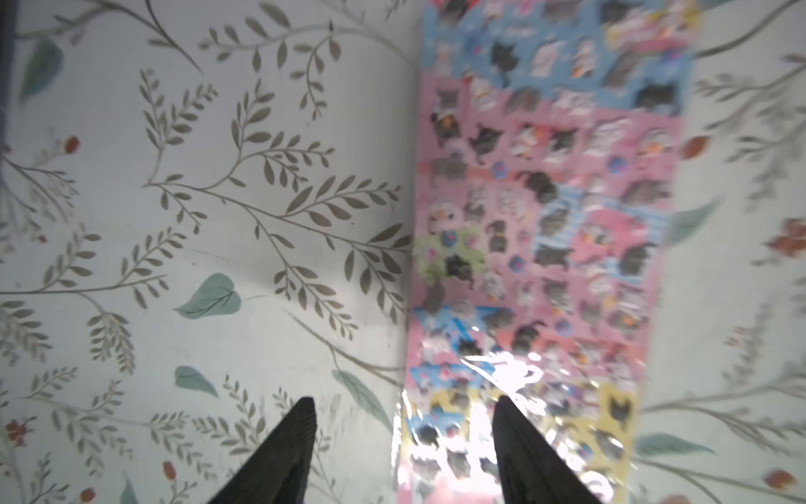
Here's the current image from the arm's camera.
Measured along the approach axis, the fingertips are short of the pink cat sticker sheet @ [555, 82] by 0.06 m.
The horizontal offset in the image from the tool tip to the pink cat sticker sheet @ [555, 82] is 0.06 m to the right.
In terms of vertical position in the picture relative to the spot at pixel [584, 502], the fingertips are further up.
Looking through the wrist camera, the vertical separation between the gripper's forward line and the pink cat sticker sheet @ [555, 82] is 0.09 m up.
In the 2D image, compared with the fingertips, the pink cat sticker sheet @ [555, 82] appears higher.
